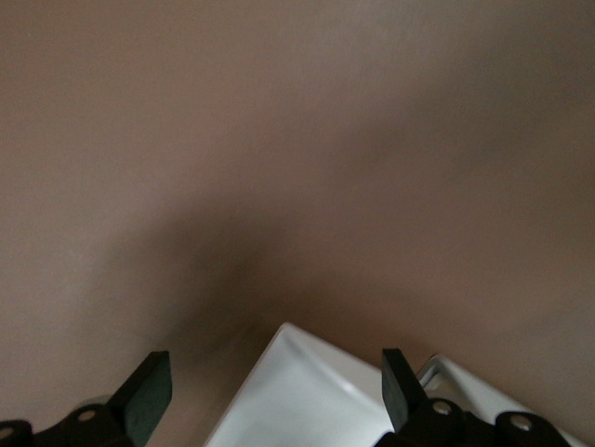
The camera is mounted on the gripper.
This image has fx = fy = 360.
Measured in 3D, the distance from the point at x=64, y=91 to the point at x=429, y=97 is 33 centimeters.
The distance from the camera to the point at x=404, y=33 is 32 centimeters.
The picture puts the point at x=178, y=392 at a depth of 40 centimeters.
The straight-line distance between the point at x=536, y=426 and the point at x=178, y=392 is 39 centimeters.
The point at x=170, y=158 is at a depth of 34 centimeters.
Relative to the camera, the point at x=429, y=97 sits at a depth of 34 centimeters.
